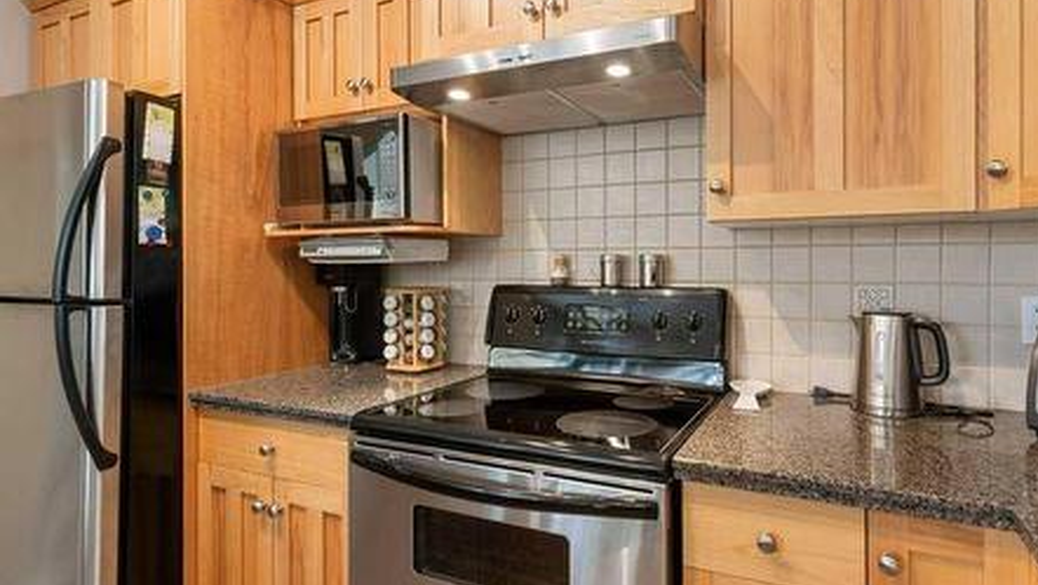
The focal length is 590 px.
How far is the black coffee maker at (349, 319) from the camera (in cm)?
202.0
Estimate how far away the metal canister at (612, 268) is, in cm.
174.3
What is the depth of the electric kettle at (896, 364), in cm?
132.2
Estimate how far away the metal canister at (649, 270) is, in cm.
170.6
